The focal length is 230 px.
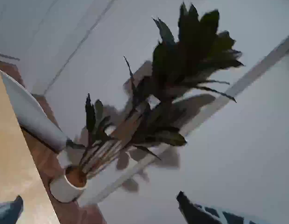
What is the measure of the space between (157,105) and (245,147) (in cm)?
57.1

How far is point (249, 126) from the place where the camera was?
135.1 cm

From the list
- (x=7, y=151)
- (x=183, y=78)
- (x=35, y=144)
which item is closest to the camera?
(x=7, y=151)

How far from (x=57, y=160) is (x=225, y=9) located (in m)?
1.608

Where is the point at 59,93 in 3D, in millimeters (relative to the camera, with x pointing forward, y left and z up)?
(2207, 845, 201)

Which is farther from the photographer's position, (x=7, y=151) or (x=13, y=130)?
(x=13, y=130)

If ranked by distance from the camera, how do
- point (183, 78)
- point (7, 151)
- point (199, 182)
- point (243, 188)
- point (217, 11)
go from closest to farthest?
point (7, 151) < point (217, 11) < point (183, 78) < point (243, 188) < point (199, 182)

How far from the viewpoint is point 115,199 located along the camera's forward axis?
68.43 inches

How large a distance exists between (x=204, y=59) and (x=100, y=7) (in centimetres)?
125.7

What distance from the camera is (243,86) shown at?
1350 millimetres

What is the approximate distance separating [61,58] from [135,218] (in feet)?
5.209

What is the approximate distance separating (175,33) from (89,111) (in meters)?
0.822

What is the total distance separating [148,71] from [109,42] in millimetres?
625

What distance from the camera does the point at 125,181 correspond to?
1.712 meters

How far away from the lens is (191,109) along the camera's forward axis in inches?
52.28

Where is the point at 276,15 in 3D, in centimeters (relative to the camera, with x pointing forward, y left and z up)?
(116.3, -67.4, 49.5)

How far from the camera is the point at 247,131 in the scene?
1.352 m

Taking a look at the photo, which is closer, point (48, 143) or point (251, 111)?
point (251, 111)

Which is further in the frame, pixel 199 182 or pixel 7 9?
pixel 7 9

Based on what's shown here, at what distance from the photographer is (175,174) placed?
152.6cm

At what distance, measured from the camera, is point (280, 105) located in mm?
1281

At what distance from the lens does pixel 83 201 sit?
1642mm

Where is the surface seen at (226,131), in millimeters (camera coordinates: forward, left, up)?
(1411, -494, -109)
